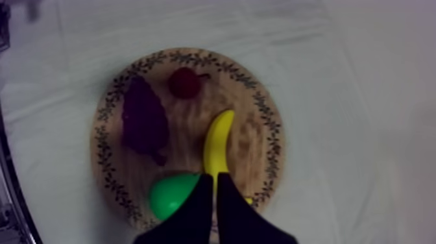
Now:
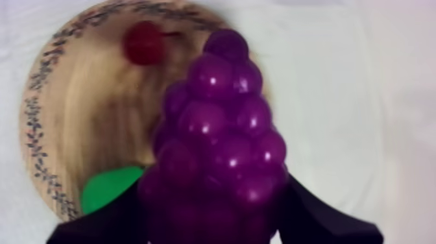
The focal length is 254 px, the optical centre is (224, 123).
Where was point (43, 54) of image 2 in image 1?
[108, 93]
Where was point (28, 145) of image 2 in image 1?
[98, 162]
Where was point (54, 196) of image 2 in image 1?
[121, 203]
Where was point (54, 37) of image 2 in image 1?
[114, 81]
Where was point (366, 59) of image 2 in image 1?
[349, 75]
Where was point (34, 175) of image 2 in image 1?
[105, 186]
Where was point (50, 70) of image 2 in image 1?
[114, 105]
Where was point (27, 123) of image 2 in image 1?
[97, 146]
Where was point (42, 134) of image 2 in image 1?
[111, 153]
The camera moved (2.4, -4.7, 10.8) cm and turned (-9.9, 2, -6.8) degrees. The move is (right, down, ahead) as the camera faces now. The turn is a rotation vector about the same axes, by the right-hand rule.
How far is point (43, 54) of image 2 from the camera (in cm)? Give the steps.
Match in image 1: (108, 93)
Lens distortion: too large to triangulate
Depth by eye ≈ 22.4 cm
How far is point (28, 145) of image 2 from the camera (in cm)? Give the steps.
Match in image 1: (98, 162)
Lens distortion: too large to triangulate
Depth by eye ≈ 22.4 cm
